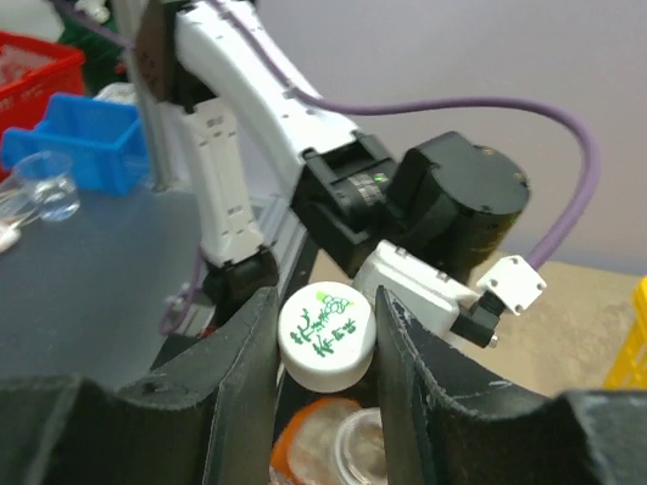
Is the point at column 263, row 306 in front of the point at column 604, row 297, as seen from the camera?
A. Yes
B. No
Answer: A.
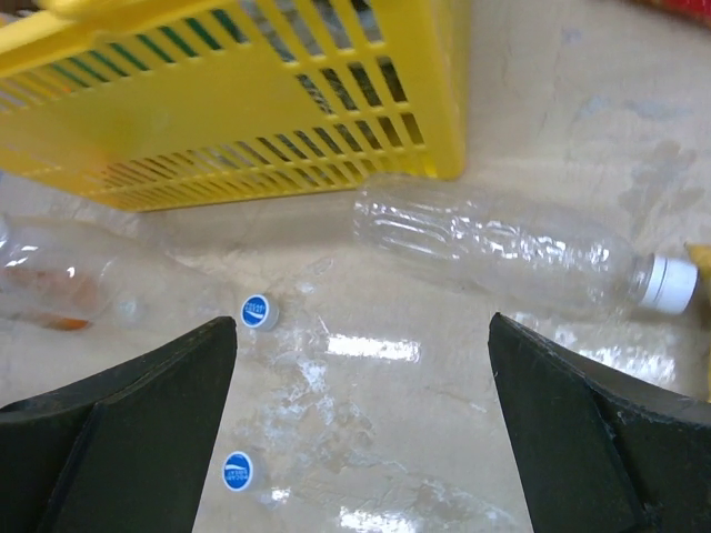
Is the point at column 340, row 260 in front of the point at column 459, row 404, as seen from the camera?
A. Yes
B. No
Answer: B.
